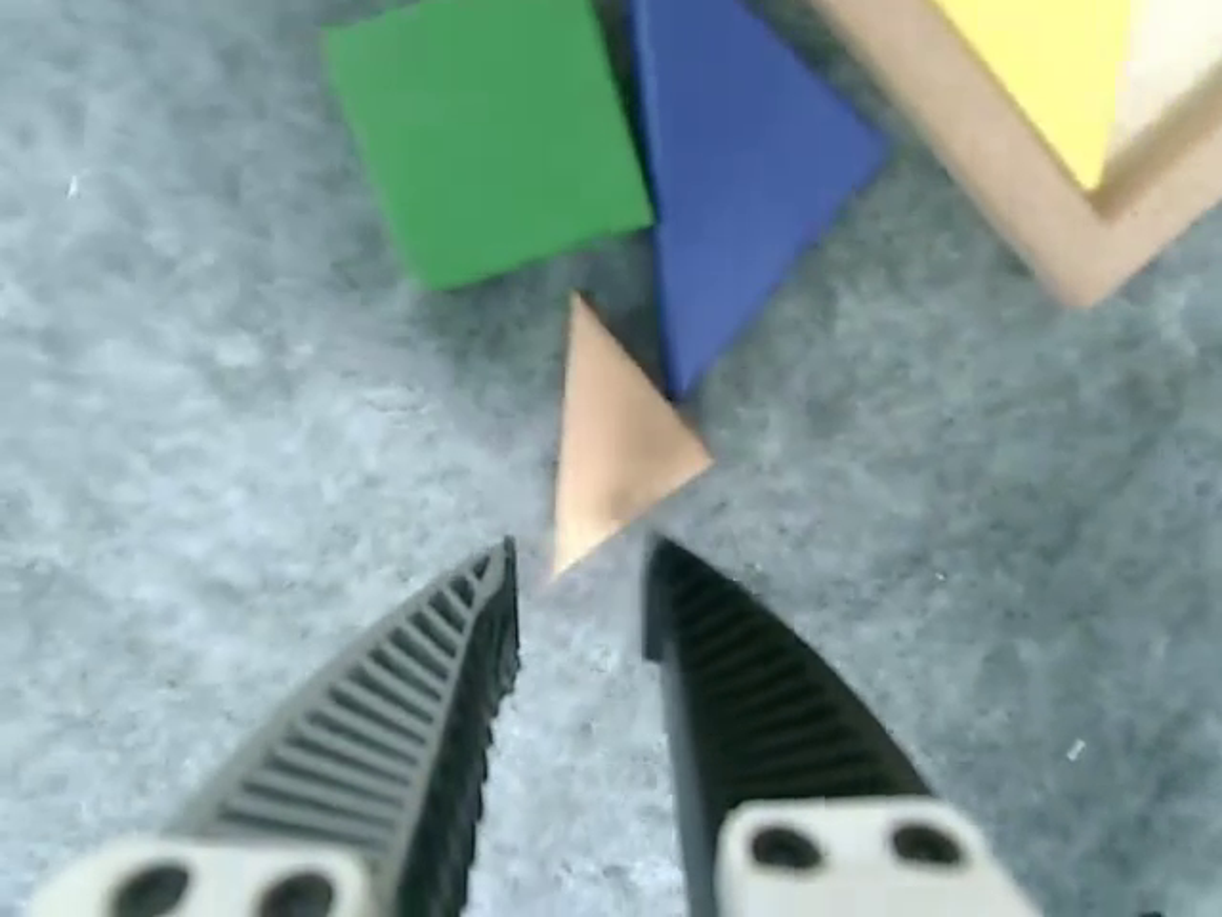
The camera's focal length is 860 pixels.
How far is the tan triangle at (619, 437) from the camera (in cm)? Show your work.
Actual span ~ 2.4 cm
Opposite edges: (561, 433), (702, 443)
Apparent span = sqrt((702 - 561)**2 + (443 - 433)**2) = 141 px
Distance from the camera = focal length * actual span / apparent span = 860 * 2.4 / 141 = 14.6 cm
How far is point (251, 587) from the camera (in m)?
0.160
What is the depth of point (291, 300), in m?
0.138
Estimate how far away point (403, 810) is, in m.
0.081
